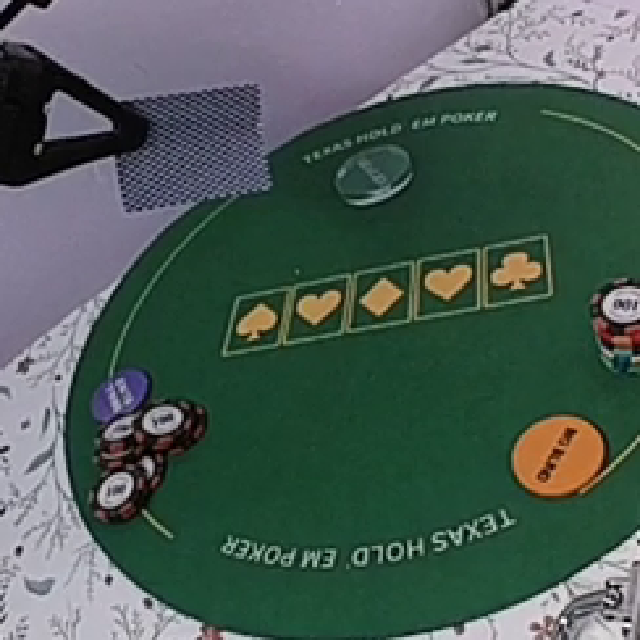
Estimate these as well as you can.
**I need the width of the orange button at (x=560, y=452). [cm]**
4.8 cm

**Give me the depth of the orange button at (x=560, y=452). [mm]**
447 mm

